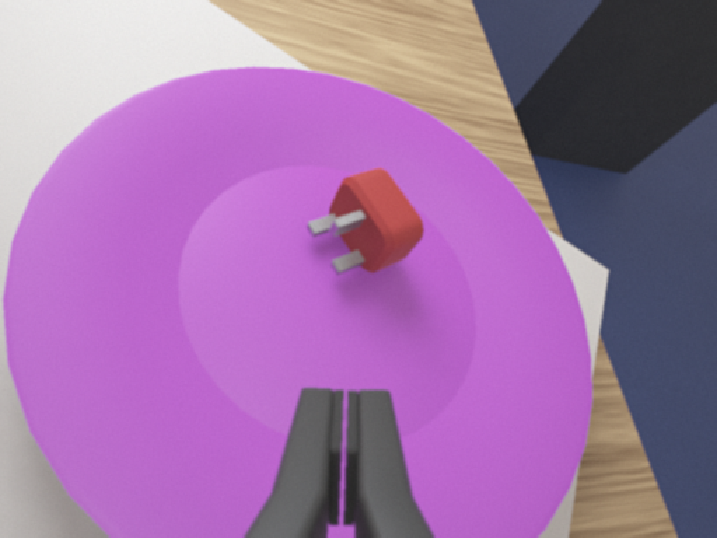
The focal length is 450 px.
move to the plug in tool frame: Right by 0.4in / up by 0.8in / forward by 4.1in.
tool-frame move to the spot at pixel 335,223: Left by 0.2in / up by 0.9in / forward by 3.9in.
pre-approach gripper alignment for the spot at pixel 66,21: Left by 5.9in / up by 4.2in.
